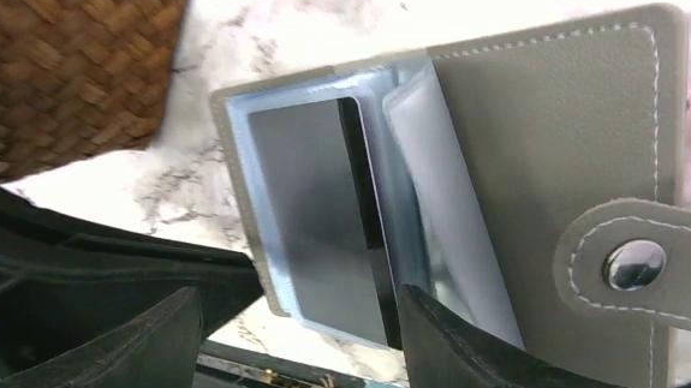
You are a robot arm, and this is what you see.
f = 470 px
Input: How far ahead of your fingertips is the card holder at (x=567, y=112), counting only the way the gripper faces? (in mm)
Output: 23mm
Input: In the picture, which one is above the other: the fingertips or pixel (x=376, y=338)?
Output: the fingertips
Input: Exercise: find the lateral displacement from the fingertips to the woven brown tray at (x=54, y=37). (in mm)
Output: 80mm to the left
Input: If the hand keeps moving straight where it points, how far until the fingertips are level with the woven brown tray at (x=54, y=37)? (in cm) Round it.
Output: 7cm
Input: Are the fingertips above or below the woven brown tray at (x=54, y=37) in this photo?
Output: below
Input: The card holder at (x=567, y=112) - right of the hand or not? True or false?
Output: true
